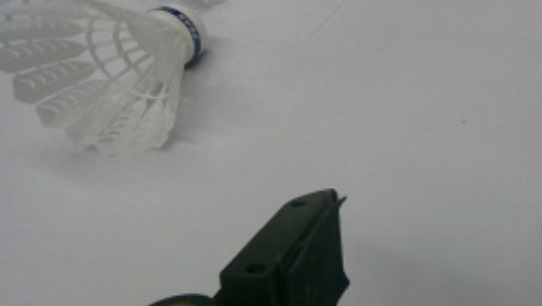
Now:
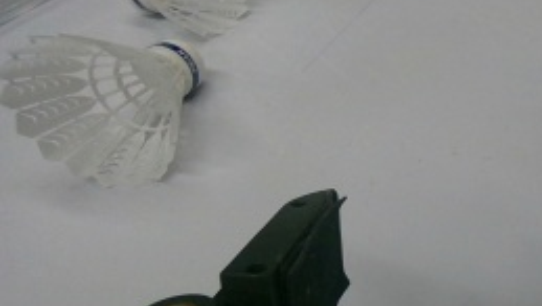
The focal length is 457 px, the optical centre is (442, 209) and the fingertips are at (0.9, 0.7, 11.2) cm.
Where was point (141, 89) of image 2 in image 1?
[141, 55]
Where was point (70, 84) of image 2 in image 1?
[68, 49]
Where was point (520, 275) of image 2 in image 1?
[524, 262]
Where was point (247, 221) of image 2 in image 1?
[249, 192]
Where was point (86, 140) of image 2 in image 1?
[86, 107]
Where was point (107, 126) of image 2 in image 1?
[108, 94]
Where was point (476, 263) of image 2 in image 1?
[480, 248]
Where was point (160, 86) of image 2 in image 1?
[160, 53]
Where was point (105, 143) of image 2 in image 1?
[106, 111]
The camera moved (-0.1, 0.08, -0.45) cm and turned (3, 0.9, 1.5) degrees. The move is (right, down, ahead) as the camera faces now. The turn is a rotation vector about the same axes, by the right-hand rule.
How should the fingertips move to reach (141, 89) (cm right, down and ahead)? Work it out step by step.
Match in image 1: (141, 55)
Lens distortion: small
With the camera's turn undone = (141, 55) rotated by (-3, -0.9, -1.5) degrees = (132, 88)
Shift in x = 132 - 141 = -9 px, too small to triangulate
Depth by eye ≈ 21.5 cm
Right of the camera ≈ -14.4 cm
Down from the camera ≈ -5.7 cm
Offset = (right, down, depth) - fingertips = (-14.4, -5.7, 21.5) - (0.9, 0.7, 11.2) = (-15.3, -6.4, 10.3) cm
Would closing now pinch that exact spot? no
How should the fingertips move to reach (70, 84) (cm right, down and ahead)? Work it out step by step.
Match in image 1: (68, 49)
Lens distortion: small
With the camera's turn undone = (68, 49) rotated by (-3, -0.9, -1.5) degrees = (58, 83)
Shift in x = 58 - 70 = -12 px
Pixels from centre = 58 - 442 = -384 px
Depth = (focal length * move right - pixels from centre * move ahead) / shift = (457 * (-0.1) - (-384) * (-0.45)) / (-12) = (-45.7 - 172.8) / (-12) = -218.5 / (-12) = 18.2 cm
Right of the camera ≈ -15.0 cm
Down from the camera ≈ -5.0 cm
Offset = (right, down, depth) - fingertips = (-15.0, -5.0, 18.2) - (0.9, 0.7, 11.2) = (-15.9, -5.7, 7.0) cm
Would closing now pinch that exact spot? no
